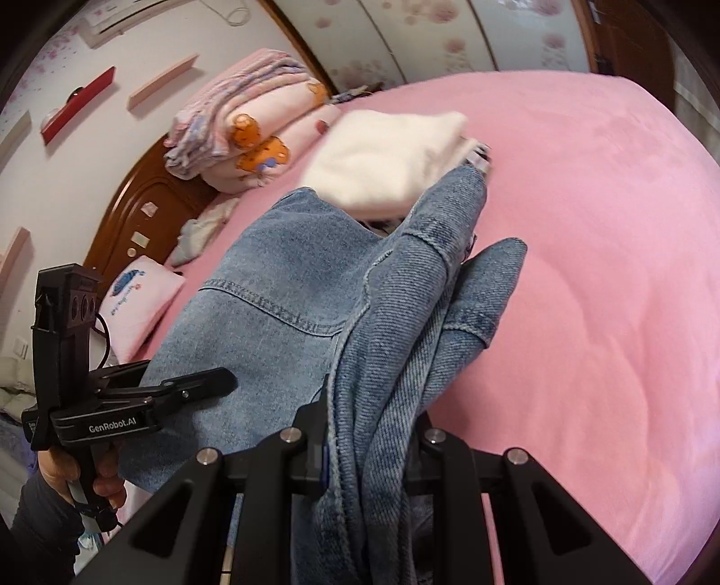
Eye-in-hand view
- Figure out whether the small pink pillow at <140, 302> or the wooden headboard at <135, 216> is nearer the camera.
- The small pink pillow is nearer the lens.
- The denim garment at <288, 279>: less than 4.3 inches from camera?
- No.
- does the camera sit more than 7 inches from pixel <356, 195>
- Yes.
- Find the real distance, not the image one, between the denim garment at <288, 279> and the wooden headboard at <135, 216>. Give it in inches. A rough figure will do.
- Around 51 inches.
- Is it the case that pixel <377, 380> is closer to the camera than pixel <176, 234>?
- Yes.
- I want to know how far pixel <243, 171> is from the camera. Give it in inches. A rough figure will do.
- Looks like 39 inches.
